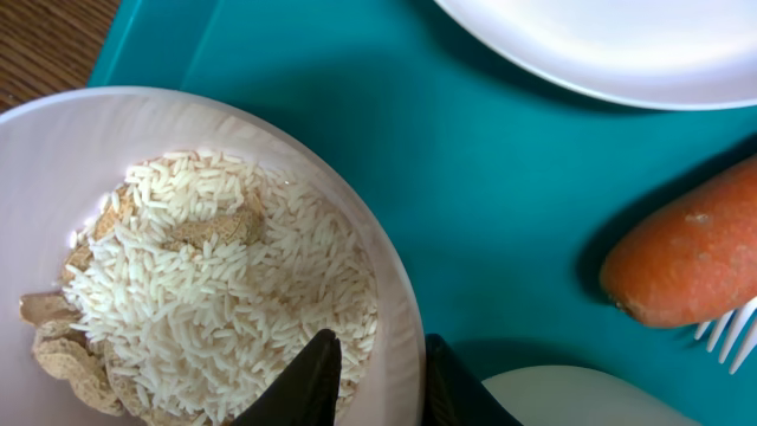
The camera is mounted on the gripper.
Prompt: How far must the fingertips go to be at the rice bowl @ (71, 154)?
Response: 0.088 m.

Prompt: In the end effector's frame, where vertically is the carrot compared with the gripper's line of pointing?
Response: Roughly 0.019 m up.

Prompt: alignment move for the plate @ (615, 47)?
Response: Slide 0.068 m to the right and 0.067 m up.

Prompt: Say whether the fork is less than 0.054 m from the pincer tips. Answer yes or no.
Response: no

Prompt: How far do the fingertips need to slide left or right to match up with the carrot?
Response: Estimate: 0.082 m to the right.

